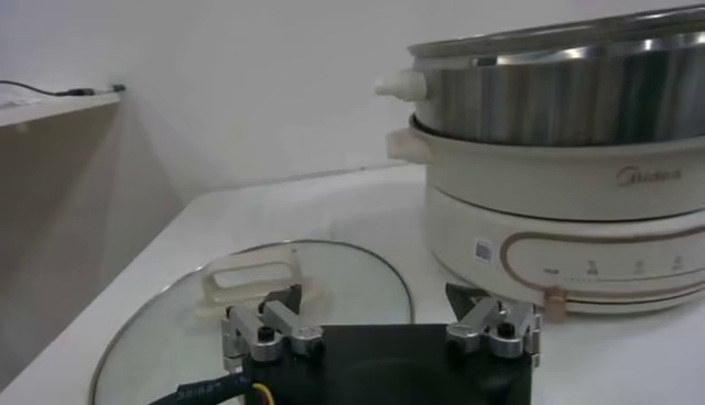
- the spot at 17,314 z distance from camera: 32 in
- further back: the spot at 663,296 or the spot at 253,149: the spot at 253,149
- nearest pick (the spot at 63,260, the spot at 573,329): the spot at 573,329
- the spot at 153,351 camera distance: 13 in
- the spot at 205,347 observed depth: 12 in
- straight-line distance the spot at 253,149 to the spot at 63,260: 19 in
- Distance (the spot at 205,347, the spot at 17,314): 32 in
